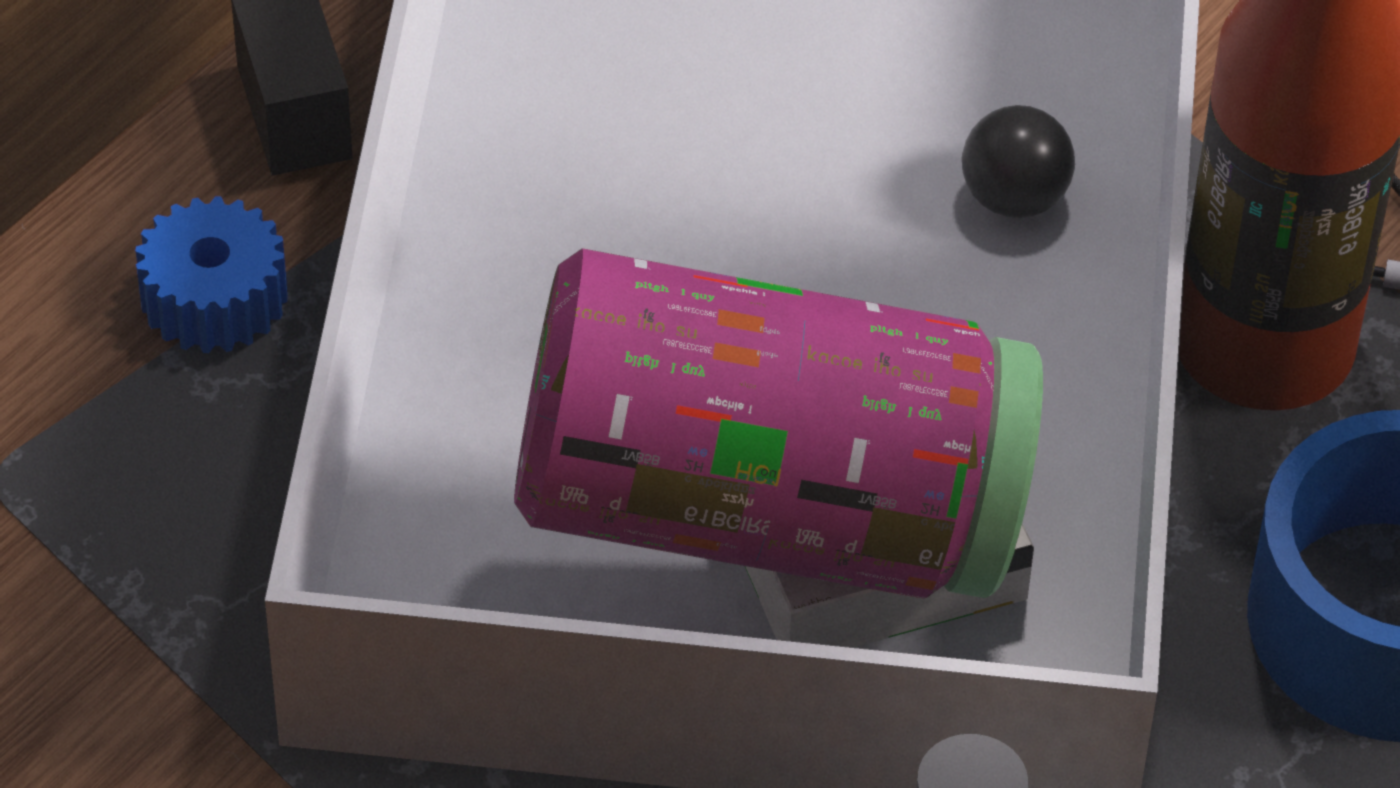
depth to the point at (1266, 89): 1.3 m
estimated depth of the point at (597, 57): 1.5 m
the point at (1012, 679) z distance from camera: 1.3 m
